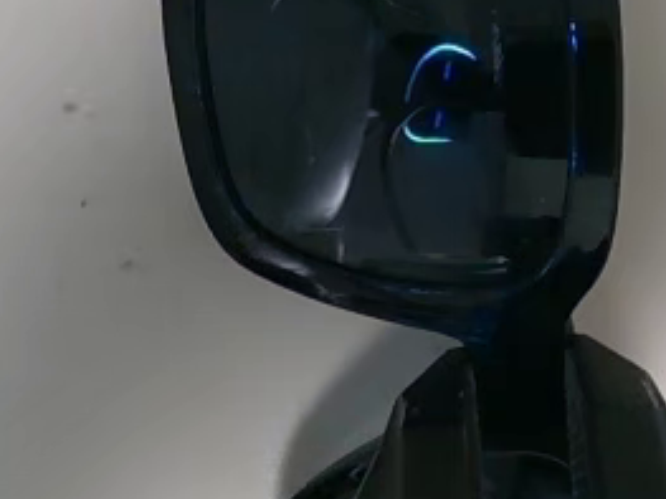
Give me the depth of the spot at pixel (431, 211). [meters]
0.119 m
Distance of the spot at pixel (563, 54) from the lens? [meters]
0.113 m
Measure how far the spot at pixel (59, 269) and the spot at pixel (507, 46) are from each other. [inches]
2.6 in
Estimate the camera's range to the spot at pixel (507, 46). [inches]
4.5 in
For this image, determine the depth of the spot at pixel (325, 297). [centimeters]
12.8 cm
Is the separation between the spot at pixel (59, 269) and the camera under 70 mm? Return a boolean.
false
